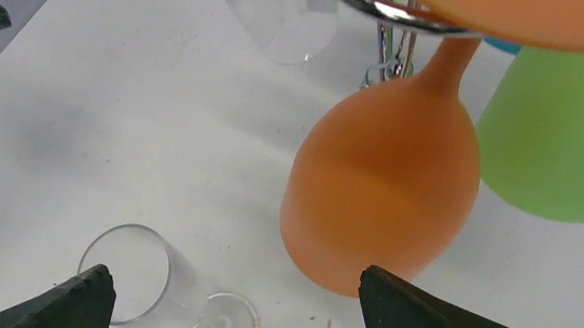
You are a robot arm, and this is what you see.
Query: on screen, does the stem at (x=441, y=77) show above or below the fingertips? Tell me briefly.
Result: The stem at (x=441, y=77) appears above the fingertips in the camera image.
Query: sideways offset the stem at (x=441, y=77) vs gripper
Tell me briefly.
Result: Roughly 0.060 metres to the right for the stem at (x=441, y=77).
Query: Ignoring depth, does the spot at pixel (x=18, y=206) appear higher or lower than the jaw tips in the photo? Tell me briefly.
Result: The spot at pixel (x=18, y=206) is higher in the photo.
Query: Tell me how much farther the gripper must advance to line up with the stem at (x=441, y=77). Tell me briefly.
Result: Approx. 0.029 metres.
